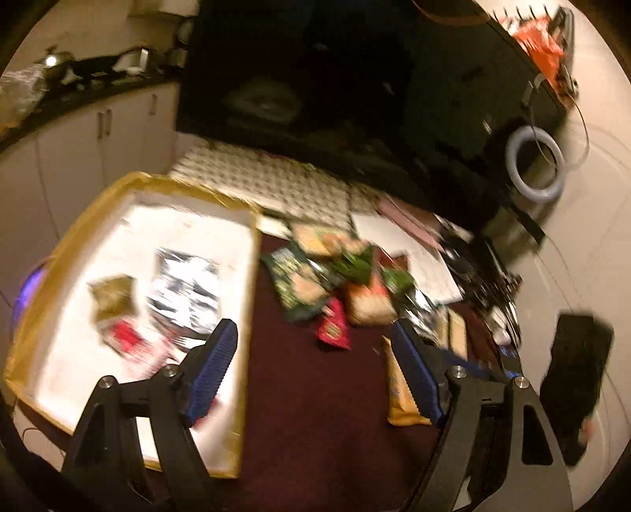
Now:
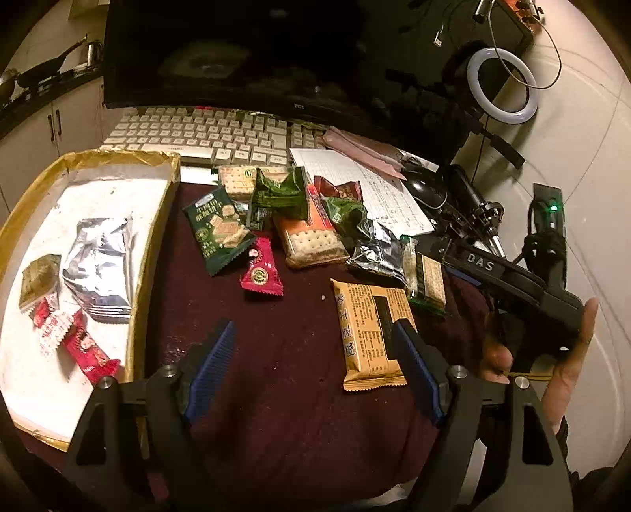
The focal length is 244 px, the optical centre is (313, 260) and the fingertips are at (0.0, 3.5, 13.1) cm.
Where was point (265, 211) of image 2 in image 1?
[340, 276]
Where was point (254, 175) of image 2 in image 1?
[326, 239]
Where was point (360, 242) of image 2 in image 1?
[405, 306]
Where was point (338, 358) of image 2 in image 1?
[385, 398]
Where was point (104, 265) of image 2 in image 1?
[198, 304]
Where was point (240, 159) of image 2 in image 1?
[310, 218]
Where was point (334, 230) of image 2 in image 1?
[387, 296]
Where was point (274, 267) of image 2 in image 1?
[344, 324]
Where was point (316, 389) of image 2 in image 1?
[366, 422]
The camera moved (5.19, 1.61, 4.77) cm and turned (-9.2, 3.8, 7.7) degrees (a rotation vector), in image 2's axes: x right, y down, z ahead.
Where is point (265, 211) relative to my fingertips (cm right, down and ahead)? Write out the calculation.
Same point in image 1: (340, 276)
Lens distortion: small
Corrected for the turn = (340, 276) rotated by (9.2, -3.8, -7.7) degrees = (323, 234)
Disparity in x = 323 - 265 = 58 px
Pixels from centre = 323 - 313 = 10 px
Depth = (focal length × move right - pixels from centre × move ahead) / disparity = (244 × 5.19 - 10 × 4.77) / 58 = (1266.36 - 47.7) / 58 = 1218.66 / 58 = 21.0 cm
Right of the camera ≈ -4.2 cm
Down from the camera ≈ -4.4 cm
Offset = (right, down, depth) - fingertips = (-4.2, -4.4, 21.0) - (0.0, 3.5, 13.1) = (-4.2, -7.9, 7.9) cm
Would the fingertips close on that exact spot? no
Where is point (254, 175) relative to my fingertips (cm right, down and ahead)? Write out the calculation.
Same point in image 1: (326, 239)
Lens distortion: too large to triangulate
Depth ≈ 26.1 cm
Right of the camera ≈ -6.7 cm
Down from the camera ≈ -9.7 cm
Offset = (right, down, depth) - fingertips = (-6.7, -9.7, 26.1) - (0.0, 3.5, 13.1) = (-6.7, -13.2, 13.0) cm
Would the fingertips close on that exact spot? no
